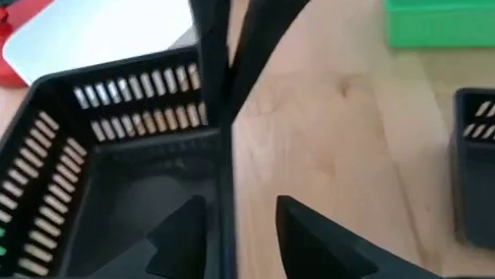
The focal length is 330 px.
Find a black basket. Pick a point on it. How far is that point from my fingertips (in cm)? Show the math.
Where the fingertips would meet: pixel (241, 214), depth ≈ 11.0 cm
Black basket: pixel (491, 148), depth ≈ 25.8 cm
Forward = object depth - fingertip depth = 25.8 - 11.0 = 14.8 cm
Right of the fingertips ≈ 21.2 cm
Down from the fingertips ≈ -2.6 cm
Distance = √(forward² + right² + down²) = √(14.8² + 21.2² + (-2.6)²) = 26.0 cm
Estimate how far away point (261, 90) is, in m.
0.335
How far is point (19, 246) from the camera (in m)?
0.156
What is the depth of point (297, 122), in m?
0.309
